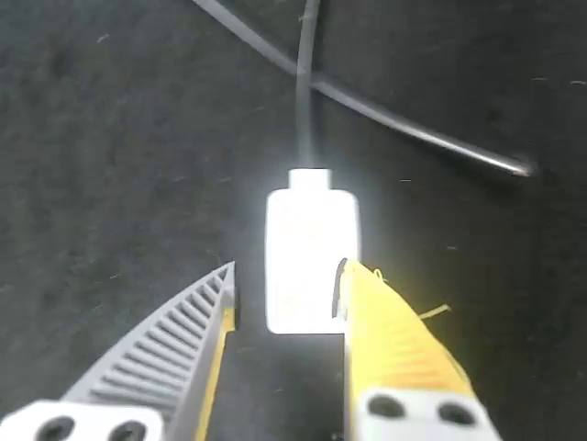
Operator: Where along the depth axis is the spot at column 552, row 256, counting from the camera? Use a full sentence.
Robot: Measured from the camera, the spot at column 552, row 256 is 0.163 m away.
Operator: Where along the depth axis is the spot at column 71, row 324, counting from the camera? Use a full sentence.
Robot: Measured from the camera, the spot at column 71, row 324 is 0.165 m away.
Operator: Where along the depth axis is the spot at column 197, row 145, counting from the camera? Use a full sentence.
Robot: Measured from the camera, the spot at column 197, row 145 is 0.153 m away.
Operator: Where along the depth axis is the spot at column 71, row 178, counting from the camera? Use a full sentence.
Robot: Measured from the camera, the spot at column 71, row 178 is 0.154 m away.
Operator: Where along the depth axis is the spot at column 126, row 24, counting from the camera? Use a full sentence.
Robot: Measured from the camera, the spot at column 126, row 24 is 0.146 m away.
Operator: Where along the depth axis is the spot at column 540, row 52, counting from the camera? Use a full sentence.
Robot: Measured from the camera, the spot at column 540, row 52 is 0.150 m away.
